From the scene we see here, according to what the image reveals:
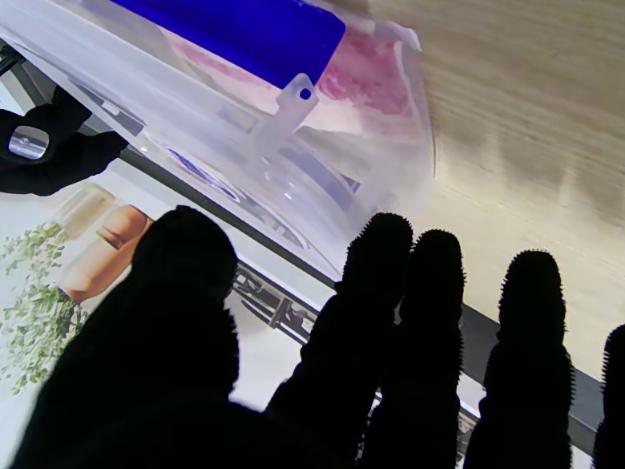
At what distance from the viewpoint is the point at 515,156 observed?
16.5 cm

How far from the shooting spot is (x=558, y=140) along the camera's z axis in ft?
0.458

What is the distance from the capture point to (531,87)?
0.127 m

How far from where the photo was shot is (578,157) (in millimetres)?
140

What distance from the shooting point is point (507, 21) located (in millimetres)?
112

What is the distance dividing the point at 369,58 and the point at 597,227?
0.380ft

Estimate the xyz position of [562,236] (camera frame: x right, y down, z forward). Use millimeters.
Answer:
(118, 1, 194)

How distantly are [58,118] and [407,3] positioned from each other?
0.710ft

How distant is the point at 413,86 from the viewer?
0.164 meters

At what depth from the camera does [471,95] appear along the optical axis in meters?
0.149

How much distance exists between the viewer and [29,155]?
0.785ft

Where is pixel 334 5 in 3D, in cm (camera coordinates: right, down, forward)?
(0.8, -8.2, 15.5)

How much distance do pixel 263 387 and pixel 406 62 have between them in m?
0.439

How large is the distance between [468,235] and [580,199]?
0.112 m

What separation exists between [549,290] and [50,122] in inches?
10.44

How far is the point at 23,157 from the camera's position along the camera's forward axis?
0.241m

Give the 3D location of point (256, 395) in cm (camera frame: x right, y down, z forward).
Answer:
(-6.1, 18.2, 51.1)
